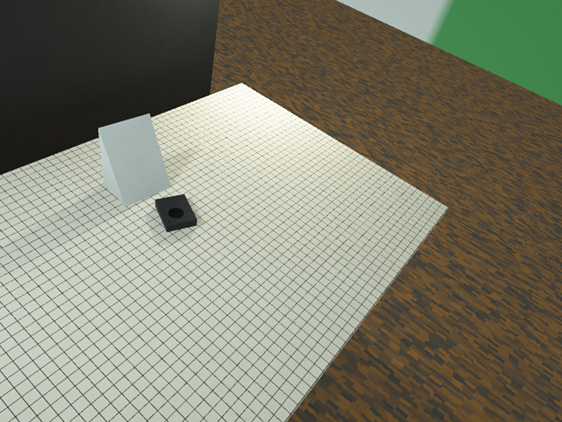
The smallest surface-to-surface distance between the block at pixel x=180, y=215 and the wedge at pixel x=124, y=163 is 34 millimetres.
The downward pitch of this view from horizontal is 43 degrees.
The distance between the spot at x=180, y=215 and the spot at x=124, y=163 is 174 millimetres.
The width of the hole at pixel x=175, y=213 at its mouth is 36 millimetres.
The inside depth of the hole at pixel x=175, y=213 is 19 millimetres.
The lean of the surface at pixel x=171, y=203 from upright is 89 degrees.
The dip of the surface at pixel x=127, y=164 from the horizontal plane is 60 degrees.
